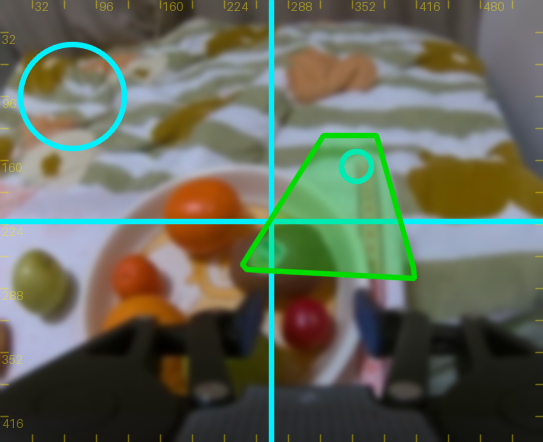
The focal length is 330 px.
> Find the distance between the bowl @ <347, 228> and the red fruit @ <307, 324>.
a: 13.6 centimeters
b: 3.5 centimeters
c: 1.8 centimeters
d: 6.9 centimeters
d
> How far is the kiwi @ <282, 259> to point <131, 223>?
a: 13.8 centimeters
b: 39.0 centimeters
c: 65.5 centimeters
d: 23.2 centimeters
a
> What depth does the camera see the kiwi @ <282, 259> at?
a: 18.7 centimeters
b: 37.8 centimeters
a
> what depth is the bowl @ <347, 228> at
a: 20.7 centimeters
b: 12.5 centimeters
a
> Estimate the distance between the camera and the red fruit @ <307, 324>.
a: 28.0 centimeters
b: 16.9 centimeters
b
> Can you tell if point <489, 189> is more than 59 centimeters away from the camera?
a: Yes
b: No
b
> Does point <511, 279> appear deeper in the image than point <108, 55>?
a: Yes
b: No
b
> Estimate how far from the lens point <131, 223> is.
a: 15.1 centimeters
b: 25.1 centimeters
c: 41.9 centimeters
b
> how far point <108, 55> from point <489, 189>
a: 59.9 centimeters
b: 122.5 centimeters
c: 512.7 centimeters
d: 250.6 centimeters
b
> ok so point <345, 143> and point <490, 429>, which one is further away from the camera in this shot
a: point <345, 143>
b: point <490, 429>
a
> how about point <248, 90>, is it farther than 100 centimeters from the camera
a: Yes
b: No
b
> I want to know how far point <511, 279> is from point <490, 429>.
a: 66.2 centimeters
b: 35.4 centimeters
b
